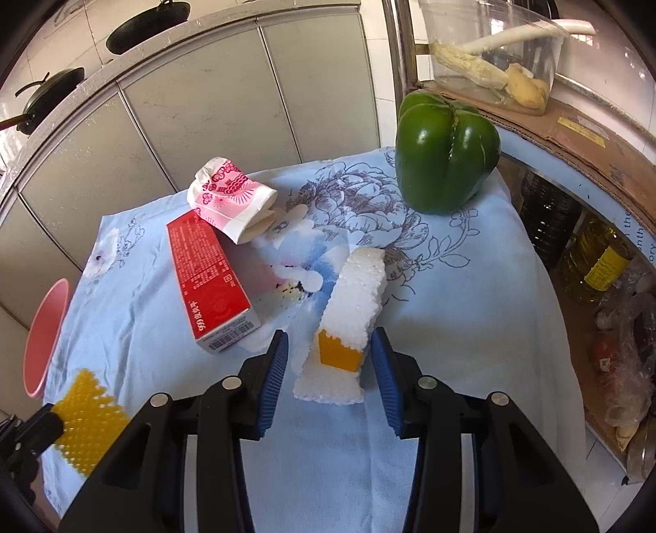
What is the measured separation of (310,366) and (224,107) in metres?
0.694

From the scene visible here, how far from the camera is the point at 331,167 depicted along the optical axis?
0.213 m

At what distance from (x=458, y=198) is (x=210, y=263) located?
0.178m

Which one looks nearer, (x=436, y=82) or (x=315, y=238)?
(x=315, y=238)

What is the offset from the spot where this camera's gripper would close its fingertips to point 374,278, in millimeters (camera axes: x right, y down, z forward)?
(24, -32, 7)

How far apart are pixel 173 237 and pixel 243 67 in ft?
1.980

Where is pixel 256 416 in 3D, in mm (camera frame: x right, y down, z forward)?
(-22, 44, 65)

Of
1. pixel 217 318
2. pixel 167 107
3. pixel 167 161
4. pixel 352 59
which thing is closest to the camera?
pixel 217 318

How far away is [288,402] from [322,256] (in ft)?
0.330

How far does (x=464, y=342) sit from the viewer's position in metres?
0.122

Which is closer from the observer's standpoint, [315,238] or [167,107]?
[315,238]

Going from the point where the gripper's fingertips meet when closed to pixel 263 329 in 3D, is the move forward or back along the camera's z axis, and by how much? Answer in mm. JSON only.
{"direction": "forward", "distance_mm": 24}

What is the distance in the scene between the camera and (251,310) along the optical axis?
0.458 feet

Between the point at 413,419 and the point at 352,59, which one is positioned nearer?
the point at 413,419

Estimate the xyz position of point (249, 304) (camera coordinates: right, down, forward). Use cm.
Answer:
(-4.6, 1.9, 14.0)

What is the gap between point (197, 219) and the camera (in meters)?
0.197

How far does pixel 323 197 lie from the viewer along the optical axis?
0.699 ft

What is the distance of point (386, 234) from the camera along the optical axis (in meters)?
0.178

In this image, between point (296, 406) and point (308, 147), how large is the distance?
2.720 feet

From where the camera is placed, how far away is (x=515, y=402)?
93 millimetres

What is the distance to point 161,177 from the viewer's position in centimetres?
53.8

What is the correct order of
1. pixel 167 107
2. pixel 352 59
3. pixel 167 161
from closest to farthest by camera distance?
pixel 167 107 → pixel 167 161 → pixel 352 59

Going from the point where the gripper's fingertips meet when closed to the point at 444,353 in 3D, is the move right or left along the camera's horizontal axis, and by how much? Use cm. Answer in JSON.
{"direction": "right", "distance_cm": 6.1}

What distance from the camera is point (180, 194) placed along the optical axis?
262mm

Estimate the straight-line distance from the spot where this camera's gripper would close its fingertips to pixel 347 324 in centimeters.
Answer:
1.3

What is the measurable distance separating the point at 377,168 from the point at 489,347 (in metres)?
0.172

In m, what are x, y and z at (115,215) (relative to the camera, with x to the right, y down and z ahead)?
(-0.338, -0.086, 0.286)
